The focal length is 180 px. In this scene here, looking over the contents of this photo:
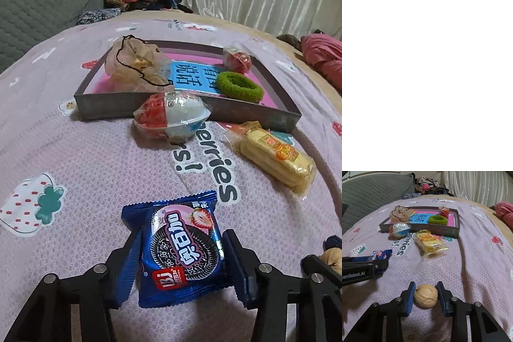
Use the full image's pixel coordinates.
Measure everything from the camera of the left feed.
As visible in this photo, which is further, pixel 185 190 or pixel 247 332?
pixel 185 190

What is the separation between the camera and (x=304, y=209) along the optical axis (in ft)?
0.45

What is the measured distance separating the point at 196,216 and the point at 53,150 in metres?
0.16

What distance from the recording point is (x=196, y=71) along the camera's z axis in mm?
291

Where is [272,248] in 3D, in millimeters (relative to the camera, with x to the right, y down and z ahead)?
(80, 60, 117)

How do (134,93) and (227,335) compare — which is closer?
(227,335)

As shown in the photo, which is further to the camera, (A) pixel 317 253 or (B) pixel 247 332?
(A) pixel 317 253

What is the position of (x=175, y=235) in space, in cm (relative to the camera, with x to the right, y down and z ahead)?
(0.2, 3.9, 10.6)

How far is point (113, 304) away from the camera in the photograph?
58mm

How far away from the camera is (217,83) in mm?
255

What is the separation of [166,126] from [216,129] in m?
0.07

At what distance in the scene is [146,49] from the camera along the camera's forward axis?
21.6cm

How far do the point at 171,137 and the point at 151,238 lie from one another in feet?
0.34

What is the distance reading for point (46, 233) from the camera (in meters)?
0.11

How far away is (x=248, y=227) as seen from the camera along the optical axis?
0.13 m

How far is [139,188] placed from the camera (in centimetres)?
14.9

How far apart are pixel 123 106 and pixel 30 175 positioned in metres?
0.13
